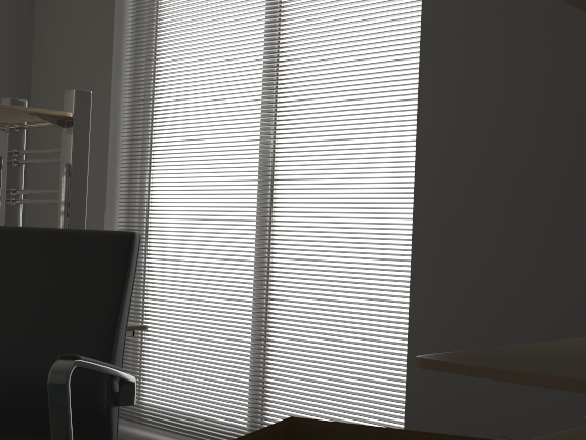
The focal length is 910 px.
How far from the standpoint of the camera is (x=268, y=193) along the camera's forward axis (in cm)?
401

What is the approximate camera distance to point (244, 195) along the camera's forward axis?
431cm

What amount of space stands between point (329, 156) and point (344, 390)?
1001 millimetres

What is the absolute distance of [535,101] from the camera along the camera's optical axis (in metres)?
3.01

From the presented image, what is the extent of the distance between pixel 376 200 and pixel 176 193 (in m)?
1.32

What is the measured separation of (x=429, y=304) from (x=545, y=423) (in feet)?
2.00

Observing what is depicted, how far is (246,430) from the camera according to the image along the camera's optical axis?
4.21 metres

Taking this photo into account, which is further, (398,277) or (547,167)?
(398,277)

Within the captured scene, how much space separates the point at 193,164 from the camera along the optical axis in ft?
14.4

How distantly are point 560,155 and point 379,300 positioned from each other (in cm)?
97

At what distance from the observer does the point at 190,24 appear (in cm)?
466

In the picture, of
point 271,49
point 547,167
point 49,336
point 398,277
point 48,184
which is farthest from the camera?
point 48,184

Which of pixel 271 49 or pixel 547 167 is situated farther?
pixel 271 49

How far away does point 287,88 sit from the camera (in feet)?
13.1

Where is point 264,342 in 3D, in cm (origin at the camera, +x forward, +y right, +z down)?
(416, -13, 56)

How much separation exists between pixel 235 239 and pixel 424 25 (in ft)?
4.87

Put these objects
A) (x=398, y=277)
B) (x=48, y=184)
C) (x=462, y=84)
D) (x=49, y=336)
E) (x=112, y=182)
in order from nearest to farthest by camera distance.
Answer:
(x=49, y=336) → (x=462, y=84) → (x=398, y=277) → (x=112, y=182) → (x=48, y=184)

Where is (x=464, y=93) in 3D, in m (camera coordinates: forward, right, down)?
(3.22, 0.61, -0.45)

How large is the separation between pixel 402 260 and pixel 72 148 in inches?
50.9

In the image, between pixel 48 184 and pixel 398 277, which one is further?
pixel 48 184

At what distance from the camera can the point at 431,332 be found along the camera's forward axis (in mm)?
3272

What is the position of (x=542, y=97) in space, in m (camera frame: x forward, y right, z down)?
(2.99, 0.84, -0.41)

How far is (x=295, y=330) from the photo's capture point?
3851mm
